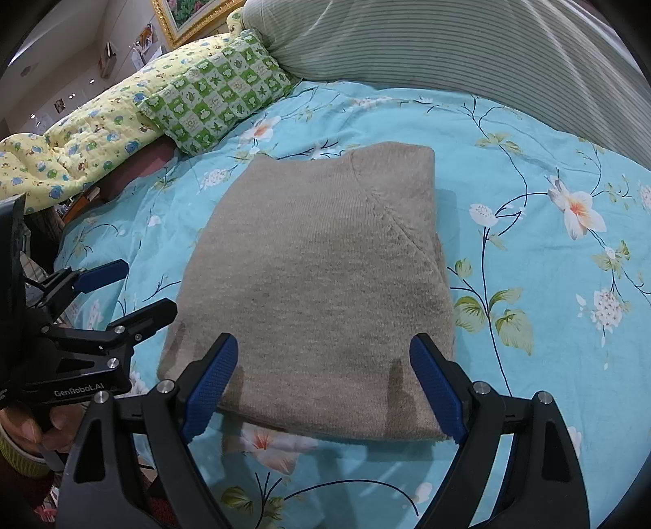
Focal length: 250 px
<question>Estimate the distance between the camera and point (x=156, y=143). No need to be exact.</question>
<answer>18 inches.</answer>
<question>From where this photo was taken, how far away is the folded beige knit garment at (x=321, y=280)? No need to be exact.</question>
<answer>7 inches.</answer>
<question>Report the depth value at point (x=510, y=315). No need to be exact.</question>
<answer>6 inches.</answer>
<question>What's the camera's distance to point (x=463, y=186)? No need to be exact.</question>
<answer>10 inches.</answer>
<question>Looking at this photo, would you say point (x=307, y=266) is nearer to the camera than point (x=266, y=61)? (Y/N)</question>
<answer>Y.</answer>
